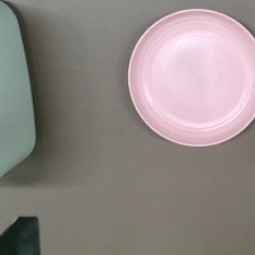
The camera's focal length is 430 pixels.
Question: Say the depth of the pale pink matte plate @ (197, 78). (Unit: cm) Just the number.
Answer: 61.4

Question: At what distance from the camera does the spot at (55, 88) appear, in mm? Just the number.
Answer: 664

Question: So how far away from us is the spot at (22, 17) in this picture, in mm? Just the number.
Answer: 644

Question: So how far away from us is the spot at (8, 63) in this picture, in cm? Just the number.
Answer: 59.6

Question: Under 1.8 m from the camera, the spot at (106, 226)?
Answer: Yes.

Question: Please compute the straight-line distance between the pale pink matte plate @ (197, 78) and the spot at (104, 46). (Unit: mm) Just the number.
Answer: 145

